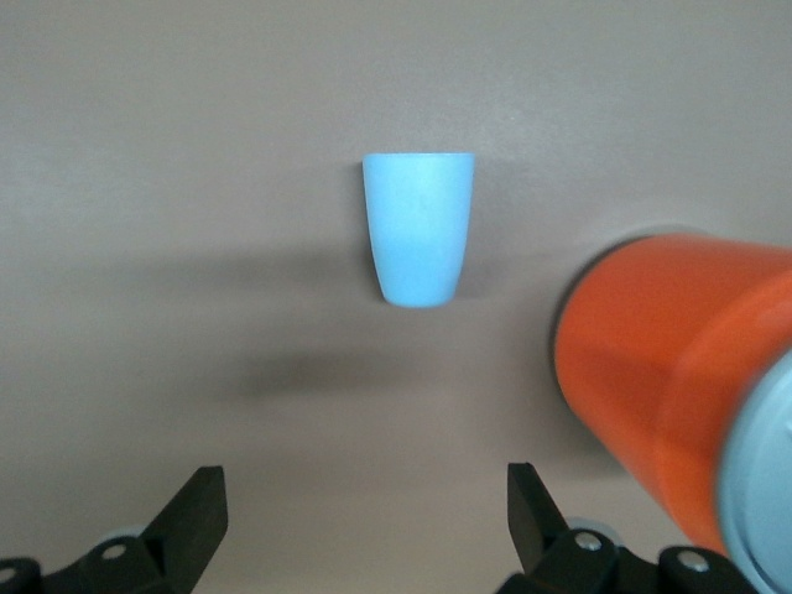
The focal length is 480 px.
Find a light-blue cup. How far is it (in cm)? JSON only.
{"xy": [418, 192], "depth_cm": 30.5}
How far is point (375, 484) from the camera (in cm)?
41.9
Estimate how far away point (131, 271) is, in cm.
38.0
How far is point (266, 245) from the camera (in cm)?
37.6
